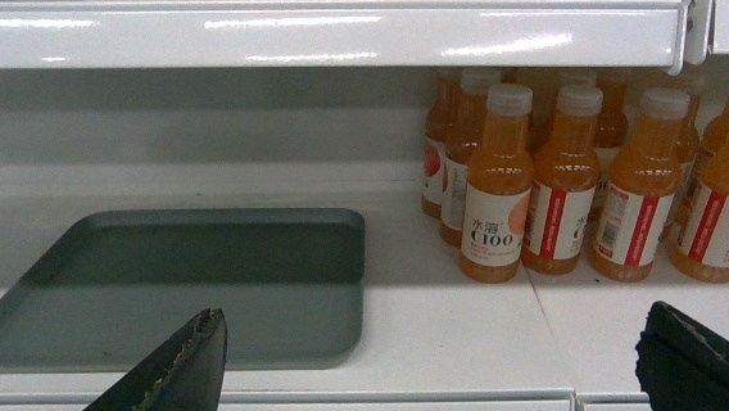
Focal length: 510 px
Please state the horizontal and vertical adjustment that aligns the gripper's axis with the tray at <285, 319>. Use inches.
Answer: The in-plane displacement from the gripper axis to the tray at <285, 319> amounts to 4.0 inches to the left and 10.1 inches down.
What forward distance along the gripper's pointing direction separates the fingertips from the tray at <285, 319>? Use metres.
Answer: 0.277 metres along the approach axis.
